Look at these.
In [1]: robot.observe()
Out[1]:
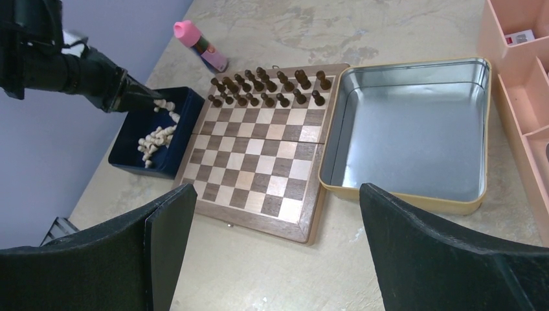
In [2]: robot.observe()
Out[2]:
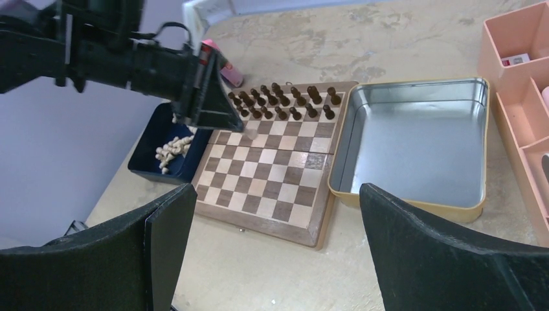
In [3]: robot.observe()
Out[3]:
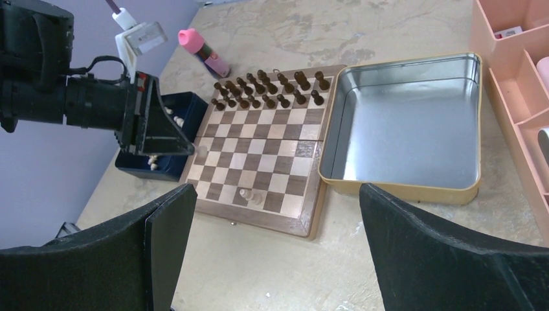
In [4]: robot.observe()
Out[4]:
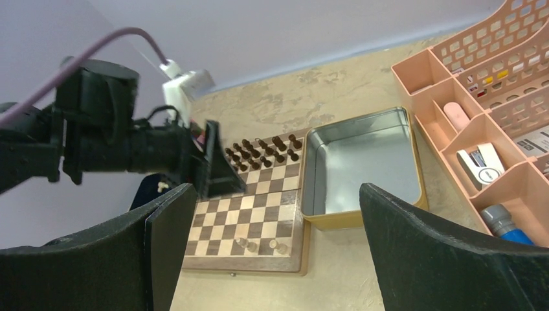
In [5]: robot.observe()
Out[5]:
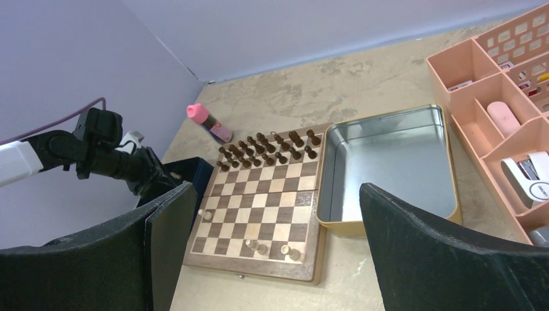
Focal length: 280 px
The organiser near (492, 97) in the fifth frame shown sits 36.4cm from the camera.
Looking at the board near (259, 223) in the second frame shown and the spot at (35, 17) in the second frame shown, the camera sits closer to the spot at (35, 17) in the second frame shown.
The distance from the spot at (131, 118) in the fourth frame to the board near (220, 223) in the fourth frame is 32.0cm.
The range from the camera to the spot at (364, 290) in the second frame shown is 35.9cm.
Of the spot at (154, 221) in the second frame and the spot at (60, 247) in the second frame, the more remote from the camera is the spot at (154, 221) in the second frame.
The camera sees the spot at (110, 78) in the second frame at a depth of 29.7cm.
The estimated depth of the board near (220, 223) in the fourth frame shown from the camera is 56.3cm.
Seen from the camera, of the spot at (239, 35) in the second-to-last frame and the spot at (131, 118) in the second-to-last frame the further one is the spot at (239, 35) in the second-to-last frame.
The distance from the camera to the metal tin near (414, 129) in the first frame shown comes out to 38.3cm.
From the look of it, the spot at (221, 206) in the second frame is 49.8cm from the camera.
